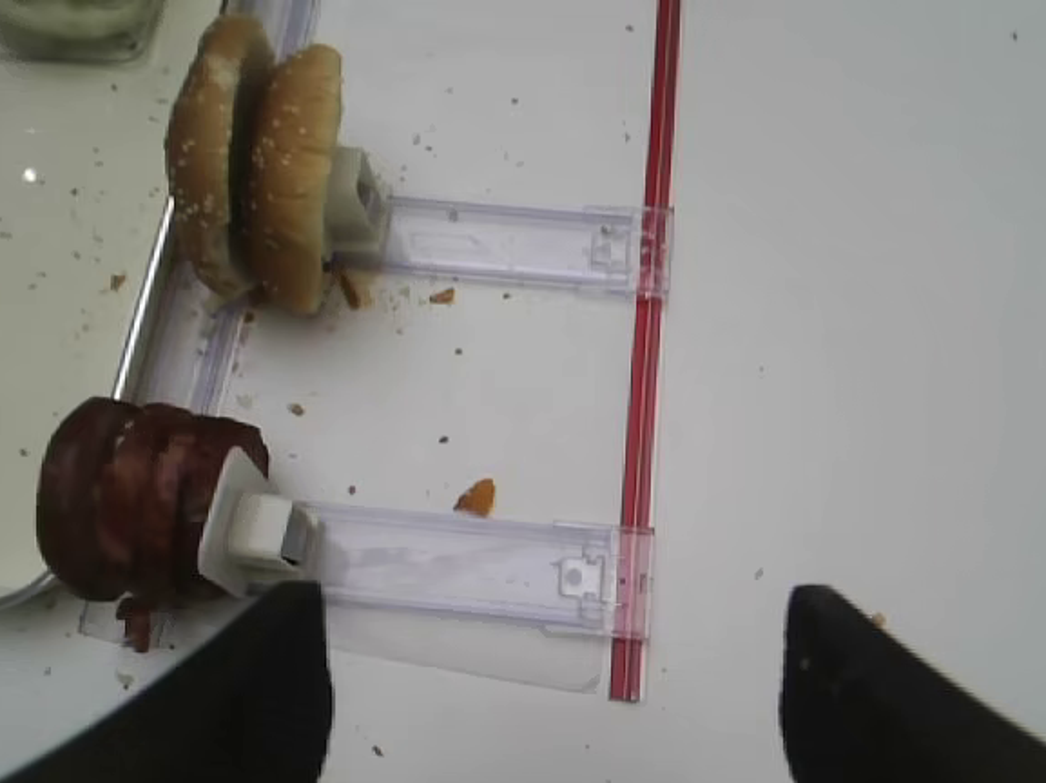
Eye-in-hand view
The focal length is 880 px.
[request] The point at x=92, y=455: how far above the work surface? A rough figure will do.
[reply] 6 cm.
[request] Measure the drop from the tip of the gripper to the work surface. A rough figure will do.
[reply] 19 cm.
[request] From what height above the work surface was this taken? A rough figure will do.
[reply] 31 cm.
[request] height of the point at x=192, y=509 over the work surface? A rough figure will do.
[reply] 6 cm.
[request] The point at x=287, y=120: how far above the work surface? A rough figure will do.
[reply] 8 cm.
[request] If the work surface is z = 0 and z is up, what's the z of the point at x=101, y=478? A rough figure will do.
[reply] 6 cm.
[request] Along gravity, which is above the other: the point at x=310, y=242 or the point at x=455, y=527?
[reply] The point at x=310, y=242.
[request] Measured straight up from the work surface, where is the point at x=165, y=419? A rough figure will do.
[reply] 5 cm.
